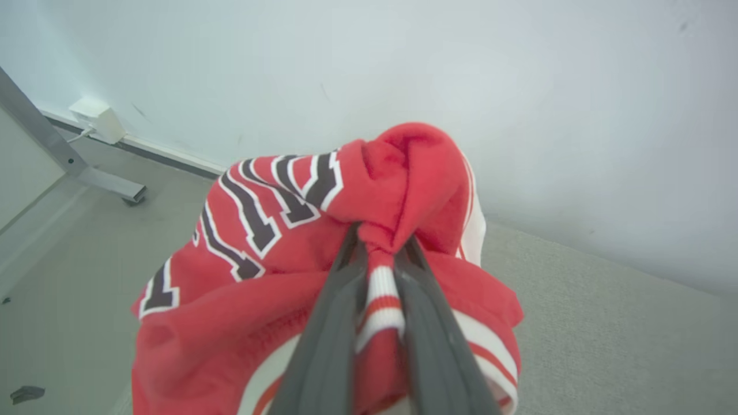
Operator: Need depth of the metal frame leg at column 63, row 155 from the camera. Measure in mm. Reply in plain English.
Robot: Estimated at 585mm.
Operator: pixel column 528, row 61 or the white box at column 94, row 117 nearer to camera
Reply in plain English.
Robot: Pixel column 528, row 61, by the look of it.
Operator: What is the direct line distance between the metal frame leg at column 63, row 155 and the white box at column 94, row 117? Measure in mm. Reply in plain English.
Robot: I'd say 131mm.
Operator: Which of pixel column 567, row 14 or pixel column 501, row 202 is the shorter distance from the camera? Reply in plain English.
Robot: Pixel column 567, row 14, by the look of it.
